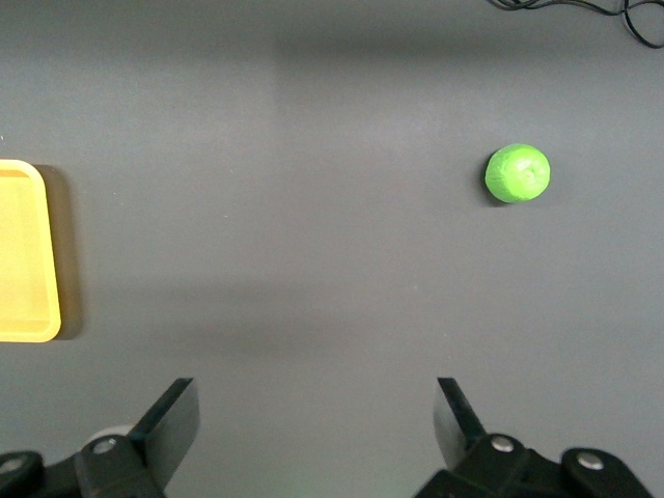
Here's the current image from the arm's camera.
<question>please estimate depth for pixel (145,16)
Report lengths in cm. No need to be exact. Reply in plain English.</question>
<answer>From where the picture was taken, pixel (145,16) is about 53 centimeters away.</answer>
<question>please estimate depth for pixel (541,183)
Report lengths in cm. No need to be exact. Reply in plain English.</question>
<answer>From where the picture was taken, pixel (541,183) is about 49 centimeters away.</answer>
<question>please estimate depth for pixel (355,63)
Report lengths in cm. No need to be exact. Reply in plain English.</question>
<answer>From where the picture was taken, pixel (355,63) is about 53 centimeters away.</answer>
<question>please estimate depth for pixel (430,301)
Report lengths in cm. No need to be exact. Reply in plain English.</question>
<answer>From where the picture was taken, pixel (430,301) is about 59 centimeters away.</answer>
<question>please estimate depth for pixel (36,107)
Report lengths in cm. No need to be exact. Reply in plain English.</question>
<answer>From where the picture was taken, pixel (36,107) is about 55 centimeters away.</answer>
